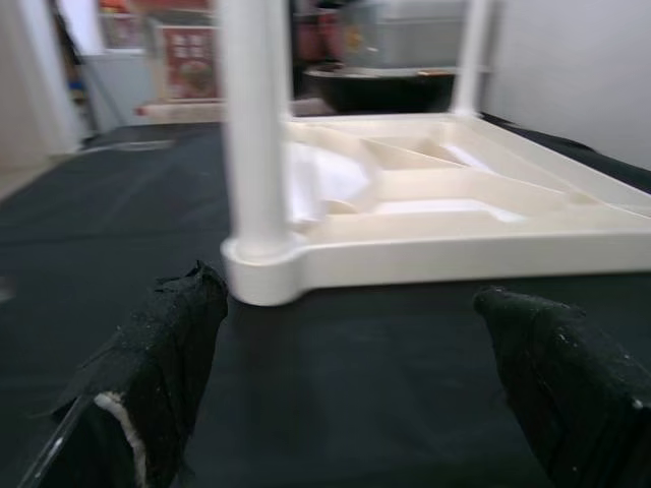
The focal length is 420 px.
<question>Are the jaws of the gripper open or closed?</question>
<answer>Open, with nothing held between them.</answer>
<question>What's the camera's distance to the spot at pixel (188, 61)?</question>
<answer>43.0 in.</answer>
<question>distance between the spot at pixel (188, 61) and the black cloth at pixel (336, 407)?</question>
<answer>44.0 in.</answer>
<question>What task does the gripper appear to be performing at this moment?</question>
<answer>The open gripper appears to be positioned in front of a white rack, although the exact task is not clear.</answer>
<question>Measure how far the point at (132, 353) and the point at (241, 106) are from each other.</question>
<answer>7.1 in.</answer>
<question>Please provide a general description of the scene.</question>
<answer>Two gripper fingers wrapped in worn black material extend over a dark, covered surface towards a white plastic rack with upright posts. Behind the rack are a dark bowl-like object, a translucent container and a blurred item with a red printed panel. Pale walls are visible on both sides of the scene.</answer>
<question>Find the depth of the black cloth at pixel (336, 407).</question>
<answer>7.7 in.</answer>
